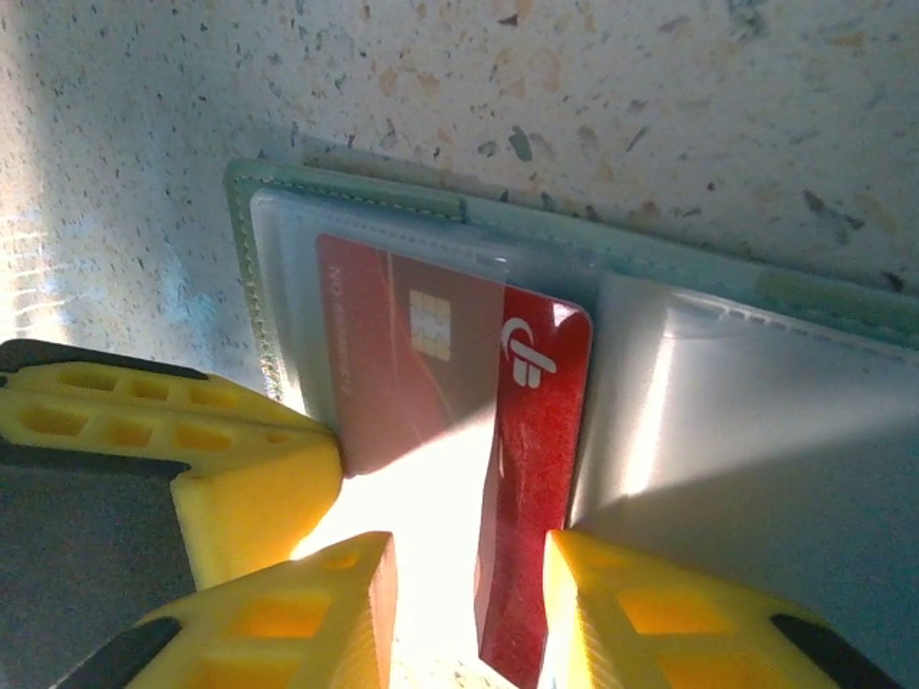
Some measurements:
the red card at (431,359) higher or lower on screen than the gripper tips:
higher
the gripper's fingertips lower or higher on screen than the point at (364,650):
higher
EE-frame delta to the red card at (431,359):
left: 0.7 centimetres, up: 2.6 centimetres and forward: 2.1 centimetres
